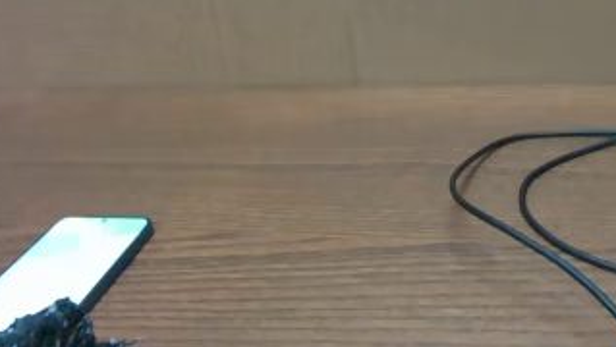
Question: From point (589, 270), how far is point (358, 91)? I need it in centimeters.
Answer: 33.5 centimetres

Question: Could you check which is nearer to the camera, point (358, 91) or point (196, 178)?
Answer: Point (196, 178)

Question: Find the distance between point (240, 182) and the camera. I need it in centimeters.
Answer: 52.1 centimetres

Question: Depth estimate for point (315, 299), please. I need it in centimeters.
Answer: 38.5 centimetres

